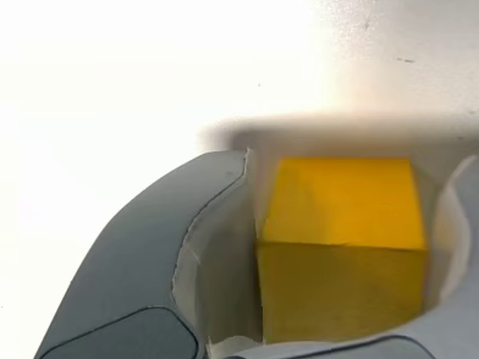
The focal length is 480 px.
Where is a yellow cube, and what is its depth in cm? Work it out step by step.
Pixel: (341, 244)
Edge pixels: (257, 251), (425, 245)
Size in the image = √((425 − 257)² + (251 − 245)²) = 168 px
Real size ≈ 3.9 cm
Depth = focal length × real size ÷ size in the image = 480 × 3.9 ÷ 168 = 11.1 cm
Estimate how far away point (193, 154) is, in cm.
15.2
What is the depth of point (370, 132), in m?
0.136
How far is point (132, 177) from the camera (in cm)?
16.2
